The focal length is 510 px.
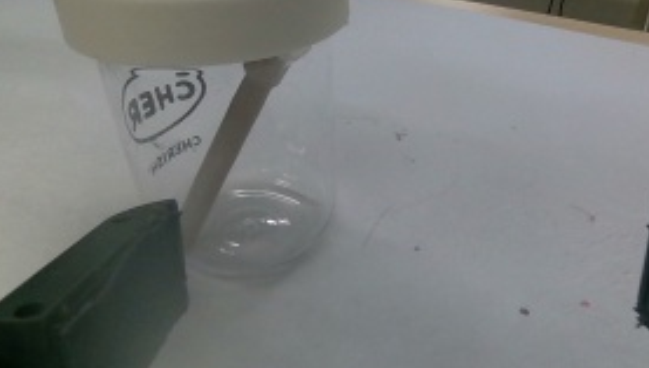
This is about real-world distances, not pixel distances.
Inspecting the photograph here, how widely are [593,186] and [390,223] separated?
0.10 m

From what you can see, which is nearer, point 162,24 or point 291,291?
point 162,24

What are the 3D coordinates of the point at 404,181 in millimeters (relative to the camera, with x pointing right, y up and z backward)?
(38, 1, -241)

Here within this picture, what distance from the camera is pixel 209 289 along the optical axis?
189 millimetres

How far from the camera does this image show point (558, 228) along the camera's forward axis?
8.21 inches

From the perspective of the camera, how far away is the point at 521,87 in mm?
324

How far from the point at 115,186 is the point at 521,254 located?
0.605 feet

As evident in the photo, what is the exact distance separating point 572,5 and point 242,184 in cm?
148.9

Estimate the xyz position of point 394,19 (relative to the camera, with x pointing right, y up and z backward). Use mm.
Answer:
(62, 144, -443)

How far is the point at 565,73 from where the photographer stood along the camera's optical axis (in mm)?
340

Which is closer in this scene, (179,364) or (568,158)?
(179,364)

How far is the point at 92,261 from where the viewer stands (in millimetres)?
72

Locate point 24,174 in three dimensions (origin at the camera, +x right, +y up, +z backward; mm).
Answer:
(-144, 5, -257)

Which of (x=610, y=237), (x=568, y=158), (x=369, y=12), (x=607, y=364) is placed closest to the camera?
(x=607, y=364)

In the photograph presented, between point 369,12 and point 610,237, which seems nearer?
point 610,237

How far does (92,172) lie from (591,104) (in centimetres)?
28.4

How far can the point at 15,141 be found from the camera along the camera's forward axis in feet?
0.93

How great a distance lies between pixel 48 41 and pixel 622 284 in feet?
1.42

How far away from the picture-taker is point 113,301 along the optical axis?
2.82 inches

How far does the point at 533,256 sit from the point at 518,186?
5.0cm

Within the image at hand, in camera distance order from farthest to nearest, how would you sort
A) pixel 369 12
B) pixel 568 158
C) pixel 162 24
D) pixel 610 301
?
pixel 369 12
pixel 568 158
pixel 610 301
pixel 162 24

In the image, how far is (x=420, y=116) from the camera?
0.30m

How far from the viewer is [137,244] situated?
77mm
